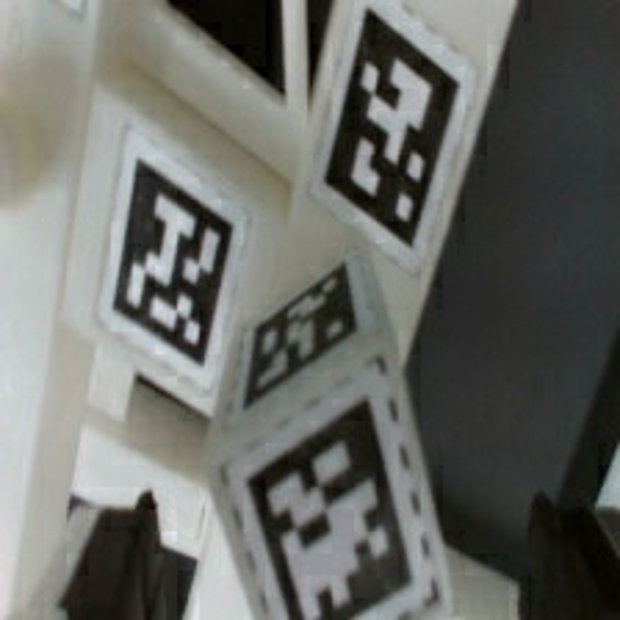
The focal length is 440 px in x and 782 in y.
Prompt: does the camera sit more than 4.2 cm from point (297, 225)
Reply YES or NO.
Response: YES

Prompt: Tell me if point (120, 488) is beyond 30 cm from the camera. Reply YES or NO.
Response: NO

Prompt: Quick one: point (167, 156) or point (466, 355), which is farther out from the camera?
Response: Point (466, 355)

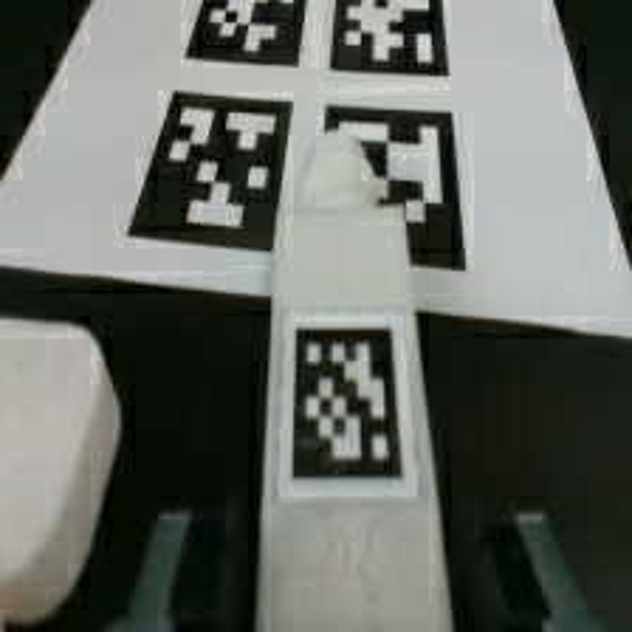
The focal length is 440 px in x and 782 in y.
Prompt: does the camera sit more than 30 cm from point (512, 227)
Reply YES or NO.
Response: NO

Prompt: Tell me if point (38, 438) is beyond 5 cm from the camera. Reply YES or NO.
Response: YES

